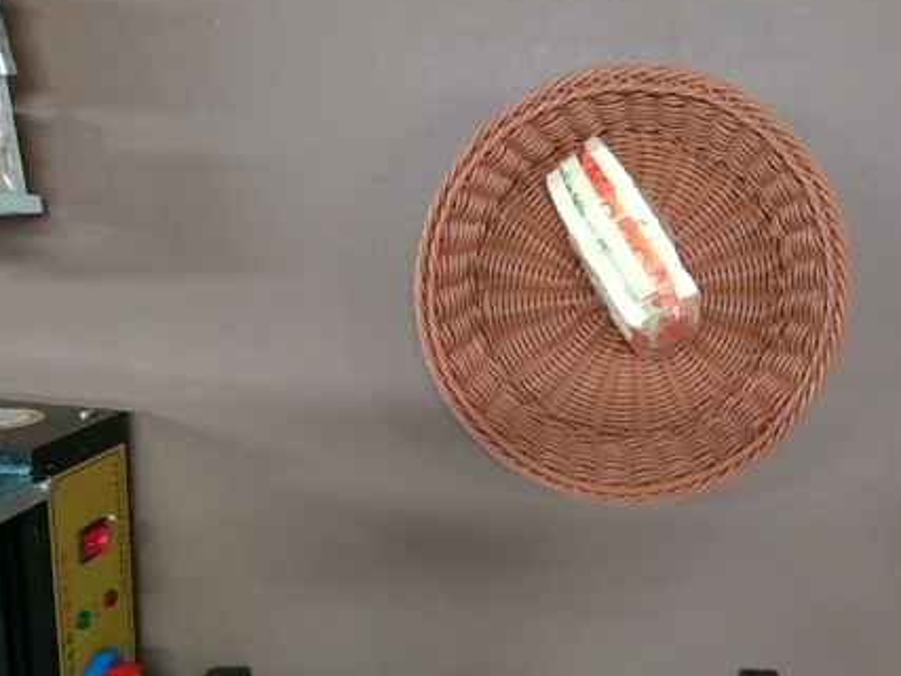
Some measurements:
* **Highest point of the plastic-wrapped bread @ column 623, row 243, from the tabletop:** 13.1 cm.
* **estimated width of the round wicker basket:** 28.9 cm.
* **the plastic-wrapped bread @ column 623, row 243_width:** 5.5 cm.
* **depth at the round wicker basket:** 60.7 cm.
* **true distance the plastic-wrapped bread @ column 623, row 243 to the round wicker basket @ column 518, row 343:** 13.6 cm.
